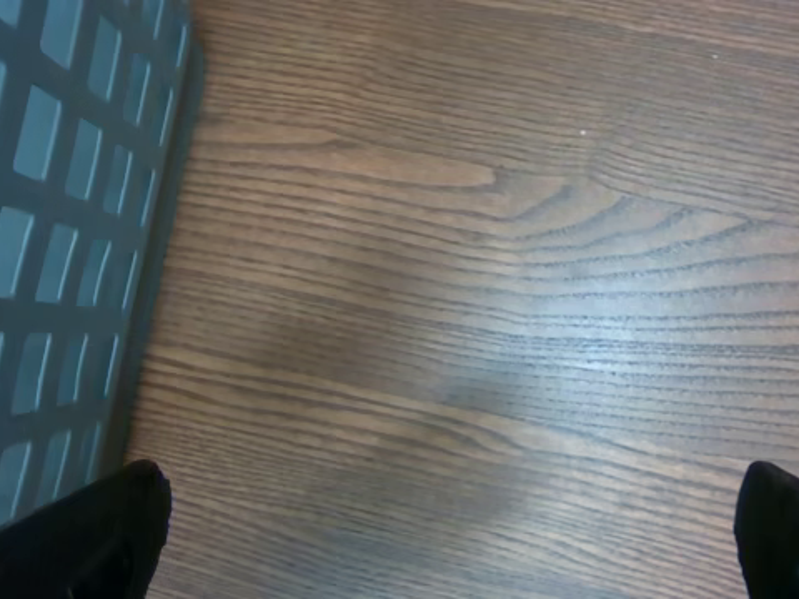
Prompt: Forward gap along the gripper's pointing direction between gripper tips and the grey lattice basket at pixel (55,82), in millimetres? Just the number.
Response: 104

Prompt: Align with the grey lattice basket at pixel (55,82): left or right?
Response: left

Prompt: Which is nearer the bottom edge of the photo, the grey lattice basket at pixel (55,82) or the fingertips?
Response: the fingertips

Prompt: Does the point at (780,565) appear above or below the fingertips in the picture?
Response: below

